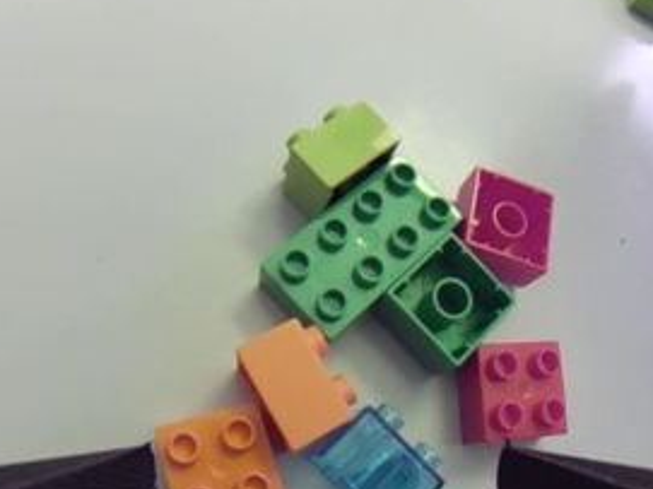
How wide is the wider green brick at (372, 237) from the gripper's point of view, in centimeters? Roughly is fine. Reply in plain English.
Probably around 3 cm.
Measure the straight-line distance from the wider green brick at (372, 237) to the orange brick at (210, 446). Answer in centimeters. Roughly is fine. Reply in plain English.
~8 cm
